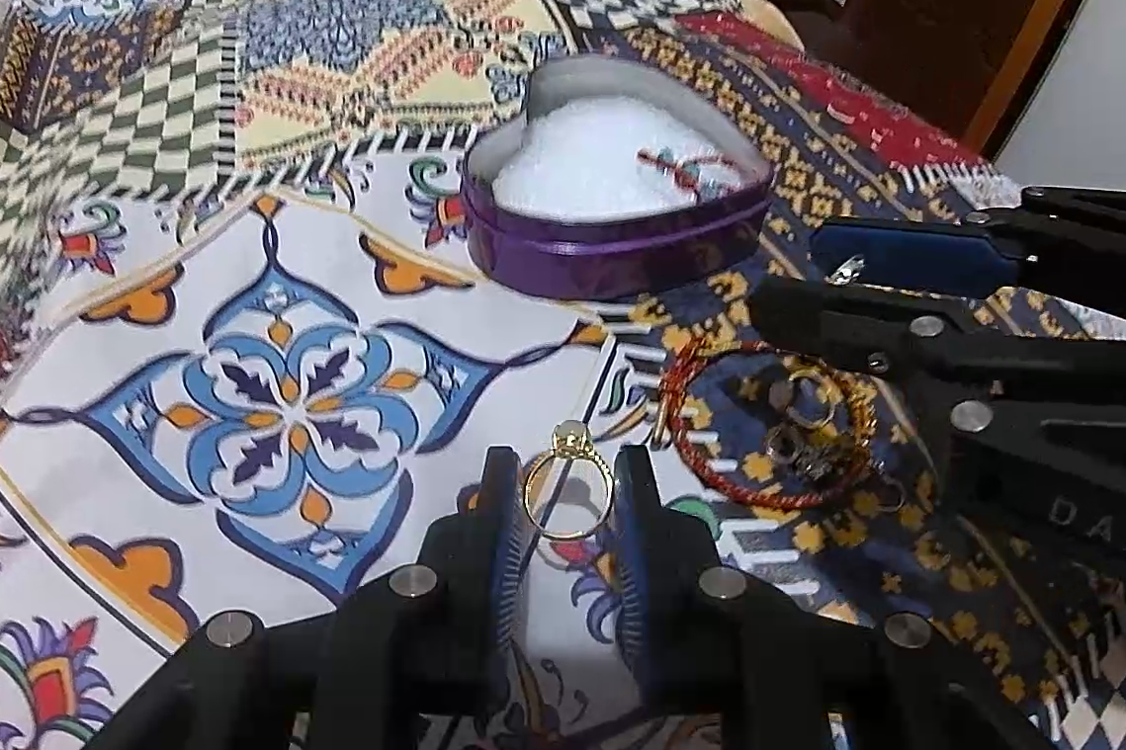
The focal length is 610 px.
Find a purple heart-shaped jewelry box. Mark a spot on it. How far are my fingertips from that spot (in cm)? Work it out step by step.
Where the fingertips would meet: at (571, 472), depth ≈ 13.1 cm
Purple heart-shaped jewelry box: at (632, 254), depth ≈ 18.0 cm
Forward = object depth - fingertip depth = 18.0 - 13.1 = 4.9 cm
Right of the fingertips ≈ 1.8 cm
Down from the fingertips ≈ -5.2 cm
Straight-line distance = √(forward² + right² + down²) = √(4.9² + 1.8² + (-5.2)²) = 7.4 cm
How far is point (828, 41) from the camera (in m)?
1.809
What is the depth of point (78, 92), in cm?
29.8
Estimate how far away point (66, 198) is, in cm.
16.9
